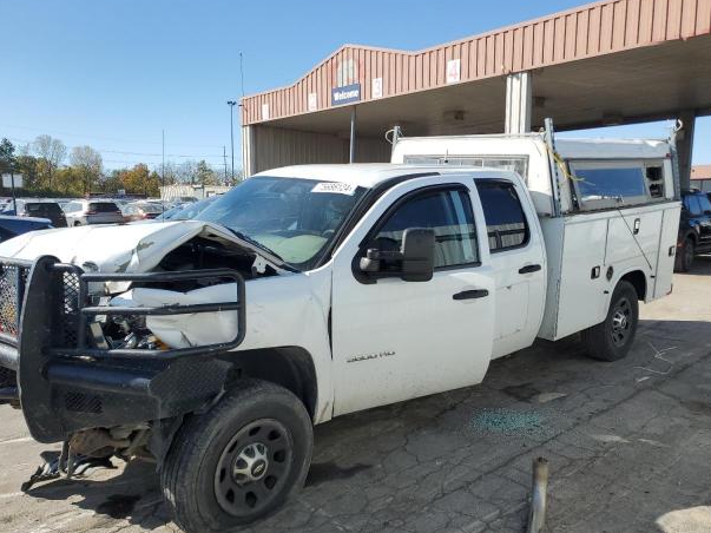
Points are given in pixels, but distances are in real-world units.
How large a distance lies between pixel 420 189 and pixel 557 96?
1456 centimetres

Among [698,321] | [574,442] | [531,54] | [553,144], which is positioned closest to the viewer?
[574,442]

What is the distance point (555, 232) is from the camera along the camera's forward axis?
4938mm

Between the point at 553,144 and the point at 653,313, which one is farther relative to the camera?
the point at 653,313

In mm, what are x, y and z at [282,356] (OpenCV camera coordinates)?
(-415, 511, 3281)

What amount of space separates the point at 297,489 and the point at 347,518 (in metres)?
0.31

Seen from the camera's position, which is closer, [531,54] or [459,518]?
[459,518]

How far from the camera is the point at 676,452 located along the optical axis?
404 centimetres

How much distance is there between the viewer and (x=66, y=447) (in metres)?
2.99

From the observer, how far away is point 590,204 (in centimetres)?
547

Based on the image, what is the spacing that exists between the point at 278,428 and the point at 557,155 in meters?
3.58

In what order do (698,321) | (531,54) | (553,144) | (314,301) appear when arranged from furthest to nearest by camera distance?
(531,54) > (698,321) > (553,144) > (314,301)

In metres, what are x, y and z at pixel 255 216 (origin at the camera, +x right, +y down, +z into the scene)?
(-0.69, -0.35, 3.98)

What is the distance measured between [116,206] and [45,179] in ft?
202

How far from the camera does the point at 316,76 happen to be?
1874 centimetres

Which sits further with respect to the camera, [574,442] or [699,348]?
[699,348]

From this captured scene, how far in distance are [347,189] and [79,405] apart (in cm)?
199

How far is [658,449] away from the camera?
13.4ft

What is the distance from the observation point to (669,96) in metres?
17.2

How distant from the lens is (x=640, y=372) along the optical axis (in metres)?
5.86

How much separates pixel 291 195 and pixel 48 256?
171 cm

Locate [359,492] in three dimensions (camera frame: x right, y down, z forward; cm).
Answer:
(2, 135, 346)

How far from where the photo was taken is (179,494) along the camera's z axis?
2.73 metres
